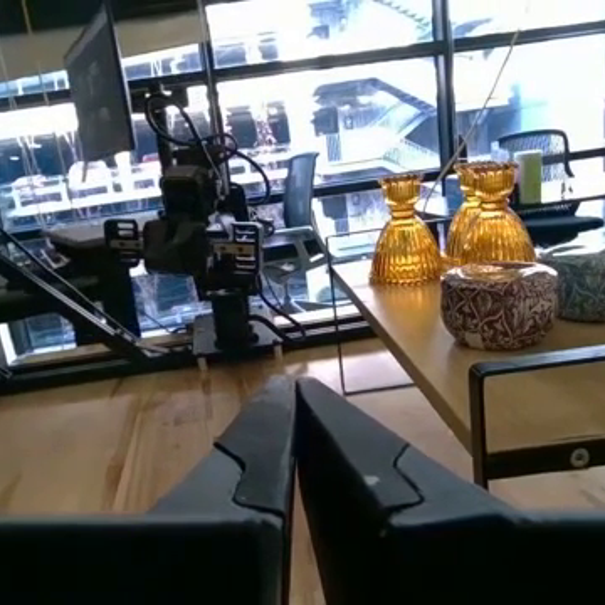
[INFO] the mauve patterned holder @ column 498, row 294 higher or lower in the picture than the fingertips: higher
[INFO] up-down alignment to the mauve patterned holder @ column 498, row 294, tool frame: 4.2 centimetres down
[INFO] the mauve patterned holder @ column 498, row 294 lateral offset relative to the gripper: 12.2 centimetres right
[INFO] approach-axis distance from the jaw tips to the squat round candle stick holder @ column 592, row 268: 21.2 centimetres
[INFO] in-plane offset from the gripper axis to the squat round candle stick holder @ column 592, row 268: 19.3 centimetres right / 3.8 centimetres down
